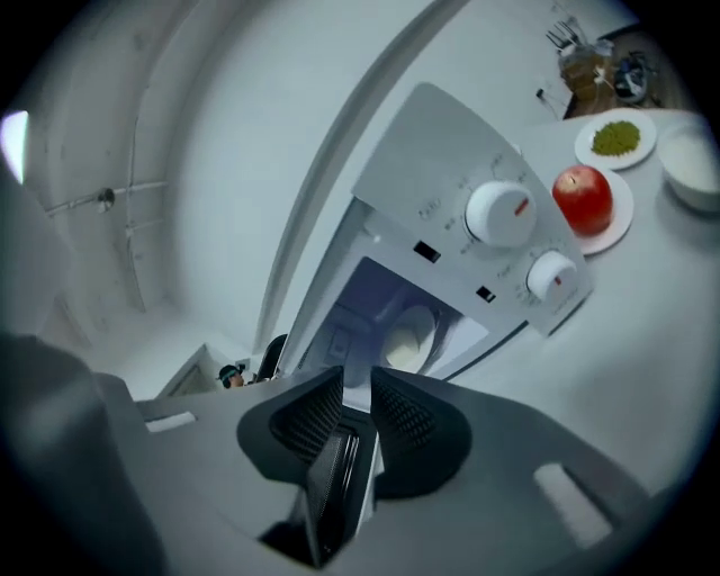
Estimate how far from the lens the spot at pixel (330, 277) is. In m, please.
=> About 0.159 meters from the camera.
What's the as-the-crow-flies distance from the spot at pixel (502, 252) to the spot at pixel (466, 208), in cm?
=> Straight line: 4.2 centimeters.
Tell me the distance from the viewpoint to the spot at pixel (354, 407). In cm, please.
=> Roughly 30.5 centimeters from the viewpoint.
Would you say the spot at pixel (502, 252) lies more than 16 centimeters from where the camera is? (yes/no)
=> no
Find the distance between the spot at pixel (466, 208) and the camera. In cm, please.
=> Somewhere near 8.3 centimeters.
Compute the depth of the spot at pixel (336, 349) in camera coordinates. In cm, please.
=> I'd say 42.2 centimeters.
